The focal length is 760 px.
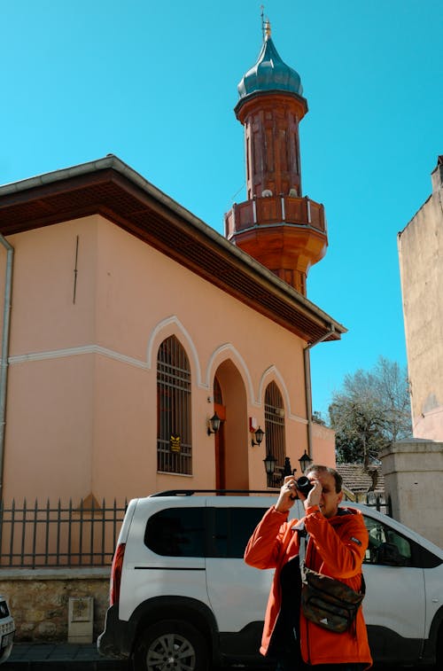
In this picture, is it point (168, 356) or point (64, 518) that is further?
point (168, 356)

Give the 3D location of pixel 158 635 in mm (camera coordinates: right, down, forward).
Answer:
(-547, 2584, 6570)

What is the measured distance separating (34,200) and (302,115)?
13.7 m

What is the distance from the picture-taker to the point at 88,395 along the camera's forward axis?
10711 millimetres

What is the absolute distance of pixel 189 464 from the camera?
1313 centimetres

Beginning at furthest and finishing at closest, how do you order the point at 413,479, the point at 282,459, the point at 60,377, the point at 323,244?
the point at 323,244 → the point at 282,459 → the point at 60,377 → the point at 413,479

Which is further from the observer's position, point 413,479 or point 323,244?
point 323,244

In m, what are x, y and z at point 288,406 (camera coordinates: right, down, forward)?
(1.54, 1.63, 17.48)

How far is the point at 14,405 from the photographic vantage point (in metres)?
11.2

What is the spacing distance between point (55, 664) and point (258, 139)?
1722 centimetres

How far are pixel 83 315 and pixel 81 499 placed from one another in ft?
8.60

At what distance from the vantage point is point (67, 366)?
432 inches

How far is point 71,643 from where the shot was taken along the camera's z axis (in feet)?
29.2

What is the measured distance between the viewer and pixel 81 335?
36.1 feet

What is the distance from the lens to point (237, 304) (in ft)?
51.8

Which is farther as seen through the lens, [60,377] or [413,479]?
[60,377]

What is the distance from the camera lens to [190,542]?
6.91m

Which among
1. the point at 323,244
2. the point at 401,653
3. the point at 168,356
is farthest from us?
the point at 323,244

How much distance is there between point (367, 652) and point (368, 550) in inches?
137

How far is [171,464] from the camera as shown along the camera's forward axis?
12656 mm

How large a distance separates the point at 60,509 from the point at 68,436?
1333mm

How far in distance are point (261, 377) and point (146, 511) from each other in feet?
31.1

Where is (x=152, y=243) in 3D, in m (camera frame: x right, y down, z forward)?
(-1.14, -1.53, 12.66)
